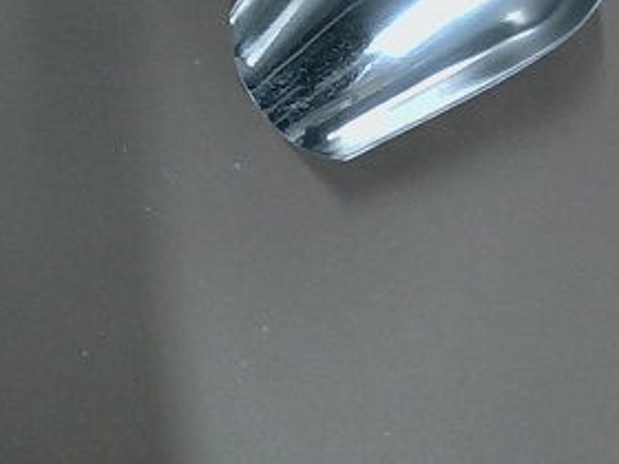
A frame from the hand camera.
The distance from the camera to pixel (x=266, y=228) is 39.3 cm.
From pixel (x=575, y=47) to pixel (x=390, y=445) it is 16.8 cm.
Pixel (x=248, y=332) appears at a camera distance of 39.4 cm.
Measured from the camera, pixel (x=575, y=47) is 38.9 cm away.
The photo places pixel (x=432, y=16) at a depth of 36.1 cm.
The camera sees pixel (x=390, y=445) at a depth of 39.6 cm.
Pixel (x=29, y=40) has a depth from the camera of 39.0 cm.
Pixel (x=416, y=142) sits 39.1 cm from the camera.
